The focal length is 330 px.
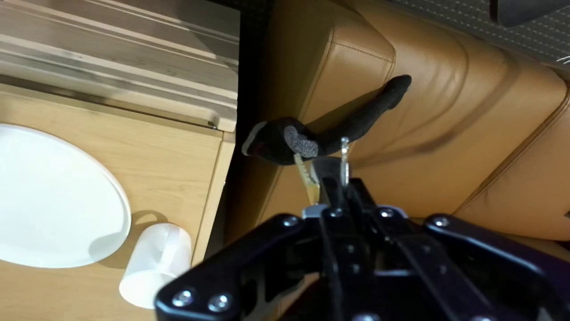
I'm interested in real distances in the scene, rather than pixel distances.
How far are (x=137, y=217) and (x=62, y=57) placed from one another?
247mm

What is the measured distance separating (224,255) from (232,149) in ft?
1.13

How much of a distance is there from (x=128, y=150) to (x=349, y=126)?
30.2cm

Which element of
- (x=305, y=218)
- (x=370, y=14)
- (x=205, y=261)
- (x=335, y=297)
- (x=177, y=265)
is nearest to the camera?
(x=335, y=297)

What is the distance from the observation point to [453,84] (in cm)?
66.6

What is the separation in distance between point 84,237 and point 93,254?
0.113ft

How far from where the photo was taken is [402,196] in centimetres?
84.1

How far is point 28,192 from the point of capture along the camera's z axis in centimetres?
45.4

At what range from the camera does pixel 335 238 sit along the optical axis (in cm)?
10.3

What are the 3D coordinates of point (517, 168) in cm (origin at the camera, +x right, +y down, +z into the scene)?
(57.0, 1.5, 80.4)

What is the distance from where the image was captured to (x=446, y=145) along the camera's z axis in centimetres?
75.3

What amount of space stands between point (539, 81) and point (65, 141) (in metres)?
0.86

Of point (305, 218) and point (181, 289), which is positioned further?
point (305, 218)

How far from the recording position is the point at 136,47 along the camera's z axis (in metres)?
0.55

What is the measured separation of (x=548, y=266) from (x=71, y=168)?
49.5cm

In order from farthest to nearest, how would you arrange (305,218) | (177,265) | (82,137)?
1. (177,265)
2. (82,137)
3. (305,218)

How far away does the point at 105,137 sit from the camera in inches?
16.53

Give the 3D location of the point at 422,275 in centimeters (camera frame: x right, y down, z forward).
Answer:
(3.6, 3.0, 8.7)

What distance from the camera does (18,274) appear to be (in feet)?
1.76

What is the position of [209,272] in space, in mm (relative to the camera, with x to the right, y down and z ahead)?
(-22, 31, 94)

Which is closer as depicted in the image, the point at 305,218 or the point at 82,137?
the point at 305,218

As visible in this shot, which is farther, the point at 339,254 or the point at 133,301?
the point at 133,301

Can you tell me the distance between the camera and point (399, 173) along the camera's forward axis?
0.80 m
